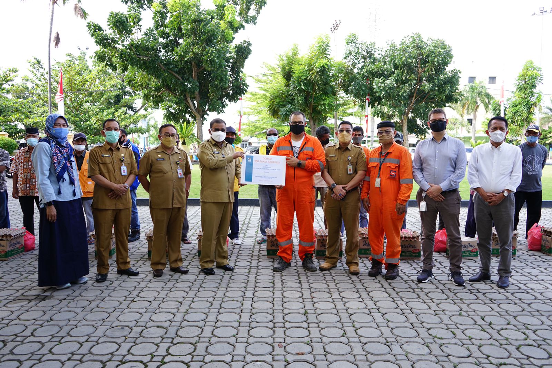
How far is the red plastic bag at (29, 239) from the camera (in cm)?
681.6
